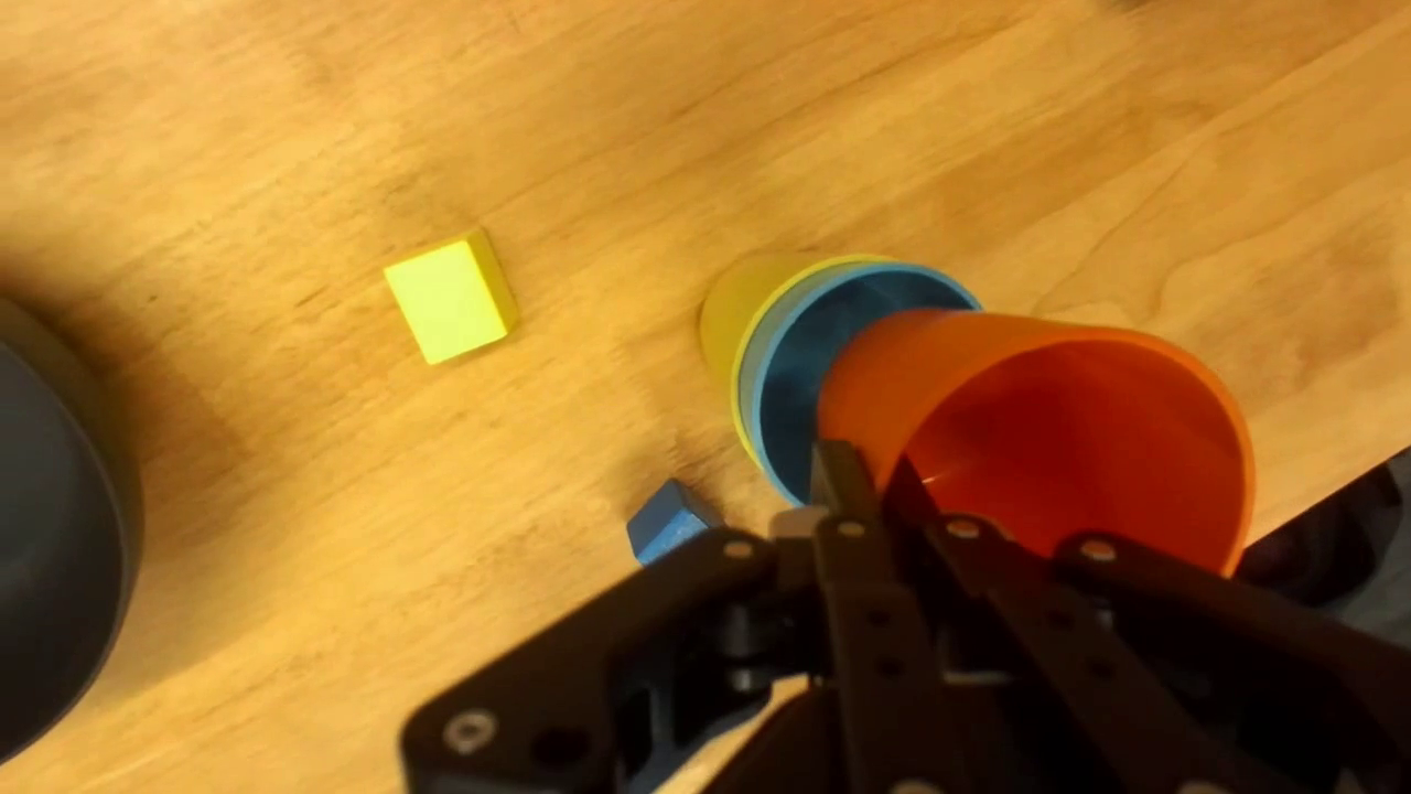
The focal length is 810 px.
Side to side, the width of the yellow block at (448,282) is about 3.4 cm.
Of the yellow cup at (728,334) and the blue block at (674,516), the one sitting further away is the blue block.
